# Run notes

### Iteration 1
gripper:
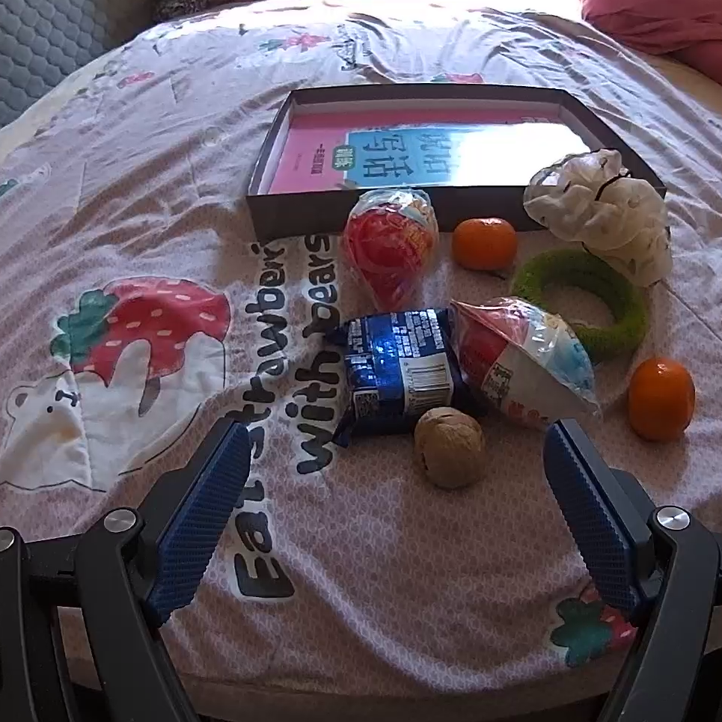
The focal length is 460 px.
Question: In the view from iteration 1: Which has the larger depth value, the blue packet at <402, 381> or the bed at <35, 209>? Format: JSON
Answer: {"answer": "bed"}


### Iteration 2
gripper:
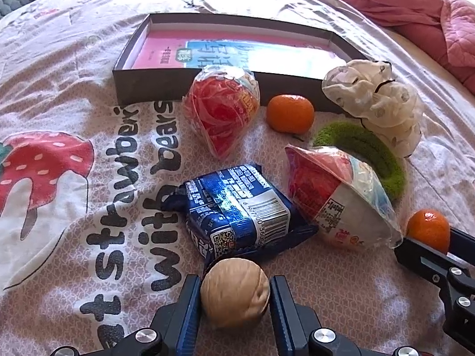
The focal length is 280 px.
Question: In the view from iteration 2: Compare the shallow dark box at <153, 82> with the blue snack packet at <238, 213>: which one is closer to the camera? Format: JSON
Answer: {"answer": "blue snack packet"}

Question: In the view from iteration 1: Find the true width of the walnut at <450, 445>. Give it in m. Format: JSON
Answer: {"answer_m": 0.029}

